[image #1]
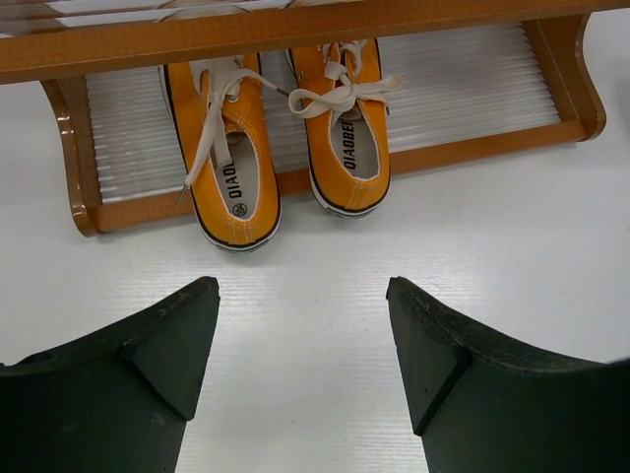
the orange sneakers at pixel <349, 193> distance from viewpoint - 11in
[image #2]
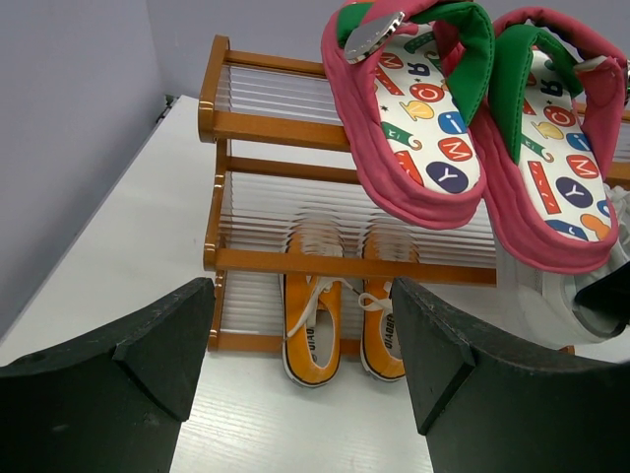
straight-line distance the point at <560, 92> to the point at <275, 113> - 10in
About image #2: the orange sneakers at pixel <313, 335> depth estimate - 18in
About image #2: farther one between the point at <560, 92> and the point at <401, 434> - the point at <401, 434>
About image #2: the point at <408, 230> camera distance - 22in
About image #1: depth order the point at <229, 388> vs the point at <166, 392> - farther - the point at <229, 388>
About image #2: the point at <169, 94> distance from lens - 29in
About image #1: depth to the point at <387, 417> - 13in
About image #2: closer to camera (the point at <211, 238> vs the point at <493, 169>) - the point at <493, 169>
